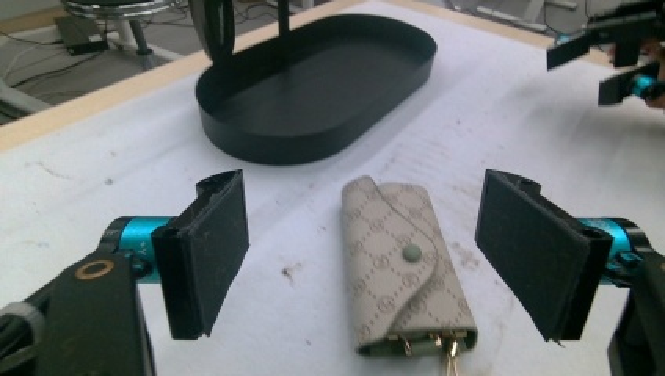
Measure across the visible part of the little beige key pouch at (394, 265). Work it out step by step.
Real span ≈ 6.0 cm
Edges: (346, 271), (451, 260)
Apparent span = √((451 - 346)² + (271 - 260)²) = 106 px
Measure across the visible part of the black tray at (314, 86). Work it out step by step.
Real span ≈ 23.4 cm
Edges: (198, 83), (425, 83)
Apparent span = 425 - 198 = 227 px
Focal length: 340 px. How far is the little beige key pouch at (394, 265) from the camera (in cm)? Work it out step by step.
Distance from the camera = focal length × real span / apparent span = 340 × 6.0 / 106 = 19.2 cm
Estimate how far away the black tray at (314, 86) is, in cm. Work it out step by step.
Distance from the camera = focal length × real span / apparent span = 340 × 23.4 / 227 = 35.0 cm
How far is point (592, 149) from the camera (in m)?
0.317
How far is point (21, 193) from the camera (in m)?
0.238
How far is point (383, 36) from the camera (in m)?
0.447
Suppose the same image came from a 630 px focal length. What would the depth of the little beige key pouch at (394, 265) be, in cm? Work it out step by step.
Distance from the camera = focal length × real span / apparent span = 630 × 6.0 / 106 = 35.7 cm
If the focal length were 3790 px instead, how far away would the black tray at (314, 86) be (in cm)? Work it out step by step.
Distance from the camera = focal length × real span / apparent span = 3790 × 23.4 / 227 = 390.7 cm
